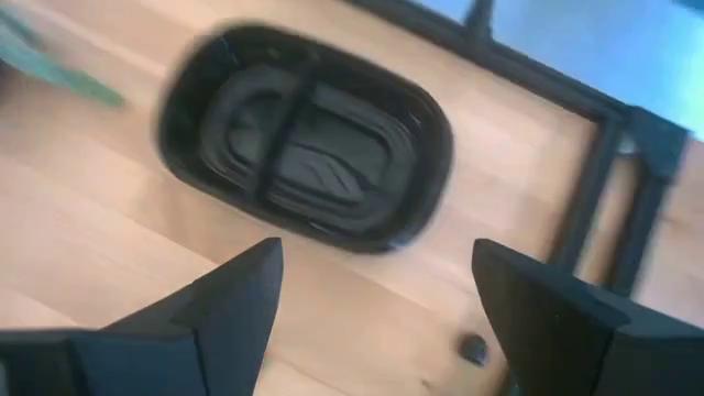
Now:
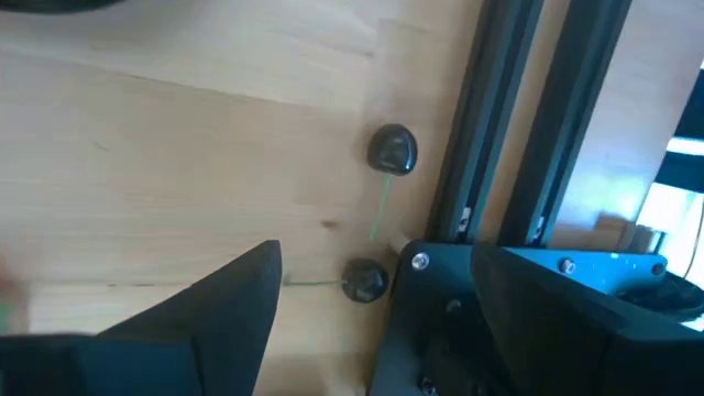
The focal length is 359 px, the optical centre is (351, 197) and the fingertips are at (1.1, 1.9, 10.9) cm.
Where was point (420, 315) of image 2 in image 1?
out of view
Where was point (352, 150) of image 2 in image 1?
[449, 342]
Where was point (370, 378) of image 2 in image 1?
out of view
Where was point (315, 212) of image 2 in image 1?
[418, 372]
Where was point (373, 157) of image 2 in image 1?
[462, 350]
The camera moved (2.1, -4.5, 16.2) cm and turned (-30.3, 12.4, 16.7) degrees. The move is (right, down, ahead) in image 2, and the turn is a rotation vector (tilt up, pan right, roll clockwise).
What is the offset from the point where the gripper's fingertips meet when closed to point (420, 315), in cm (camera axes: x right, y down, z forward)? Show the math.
Same point in image 1: out of view, so can't triangulate
Depth ≈ 19.7 cm
Right of the camera = (x - centre x) * depth / focal length = (420 - 351) * 19.7 / 359 = 3.8 cm
Down from the camera = (y - centre y) * depth / focal length = (315 - 197) * 19.7 / 359 = 6.5 cm
Offset = (right, down, depth) - fingertips = (3.8, 6.5, 19.7) - (1.1, 1.9, 10.9) = (2.7, 4.6, 8.8) cm
Between the fingers? no
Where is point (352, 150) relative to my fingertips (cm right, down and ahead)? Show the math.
Same point in image 1: (449, 342)
Lens distortion: small
With the camera's turn undone = (449, 342) rotated by (30.3, -12.4, -16.7) degrees = (373, 125)
Shift in y = 125 - 150 = -25 px
Pixels from centre = 125 - 197 = -72 px
Depth = (focal length * move down - pixels from centre * move ahead) / shift = (359 * (-4.5) - (-72) * 16.2) / (-25) = (-1615.5 - (-1166.4)) / (-25) = -449.1 / (-25) = 18.0 cm
Right of the camera = (x - centre x) * depth / focal length = (352 - 351) * 18.0 / 359 = 0.1 cm
Down from the camera = (y - centre y) * depth / focal length = (150 - 197) * 18.0 / 359 = -2.4 cm
Offset = (right, down, depth) - fingertips = (0.1, -2.4, 18.0) - (1.1, 1.9, 10.9) = (-1.0, -4.3, 7.1) cm
Between the fingers? no
